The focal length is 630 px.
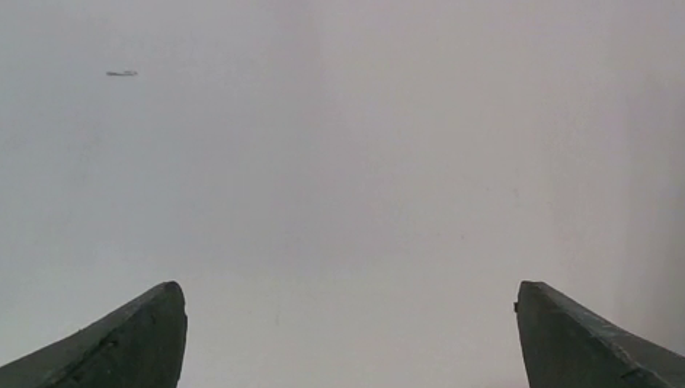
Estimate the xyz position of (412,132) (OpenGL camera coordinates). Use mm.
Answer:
(36, 31, -327)

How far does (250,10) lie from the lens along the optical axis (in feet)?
1.036

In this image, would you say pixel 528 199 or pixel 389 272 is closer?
pixel 389 272

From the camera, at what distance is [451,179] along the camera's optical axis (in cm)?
32.7

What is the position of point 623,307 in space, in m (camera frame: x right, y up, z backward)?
(0.156, -0.063, -0.341)

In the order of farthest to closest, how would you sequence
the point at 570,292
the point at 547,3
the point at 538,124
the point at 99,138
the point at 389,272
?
the point at 547,3 → the point at 538,124 → the point at 570,292 → the point at 389,272 → the point at 99,138

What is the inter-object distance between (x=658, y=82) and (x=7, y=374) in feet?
1.345

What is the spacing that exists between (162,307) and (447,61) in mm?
255

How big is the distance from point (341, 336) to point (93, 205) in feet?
0.396

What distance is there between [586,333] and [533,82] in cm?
28.2

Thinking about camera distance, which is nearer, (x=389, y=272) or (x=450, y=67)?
(x=389, y=272)

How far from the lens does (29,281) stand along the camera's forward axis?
0.248 m

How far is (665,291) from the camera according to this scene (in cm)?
35.4

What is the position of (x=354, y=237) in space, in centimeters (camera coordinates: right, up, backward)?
(0.6, -2.1, -30.0)

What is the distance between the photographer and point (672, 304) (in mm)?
354

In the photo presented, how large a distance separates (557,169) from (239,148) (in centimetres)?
18.0

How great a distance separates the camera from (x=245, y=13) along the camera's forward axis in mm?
314

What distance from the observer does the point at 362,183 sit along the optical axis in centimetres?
30.9

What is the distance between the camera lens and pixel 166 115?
0.286 metres

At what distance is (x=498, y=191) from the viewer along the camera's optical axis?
1.099ft

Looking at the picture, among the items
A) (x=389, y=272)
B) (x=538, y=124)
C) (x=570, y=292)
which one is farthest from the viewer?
(x=538, y=124)

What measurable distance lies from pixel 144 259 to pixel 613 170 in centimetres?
26.7
